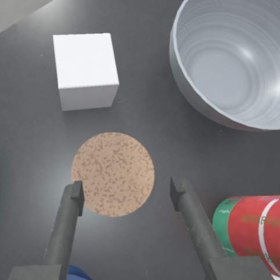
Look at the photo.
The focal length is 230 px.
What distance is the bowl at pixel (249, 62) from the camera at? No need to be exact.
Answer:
~0.32 metres
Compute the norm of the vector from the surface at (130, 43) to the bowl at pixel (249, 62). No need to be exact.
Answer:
~0.16 metres
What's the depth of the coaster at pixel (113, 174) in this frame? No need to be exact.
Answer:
~0.24 metres
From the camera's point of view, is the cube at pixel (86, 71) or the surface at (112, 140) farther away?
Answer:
the surface at (112, 140)
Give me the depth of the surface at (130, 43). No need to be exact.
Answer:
~0.29 metres
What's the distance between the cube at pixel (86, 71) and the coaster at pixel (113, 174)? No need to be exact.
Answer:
~0.11 metres
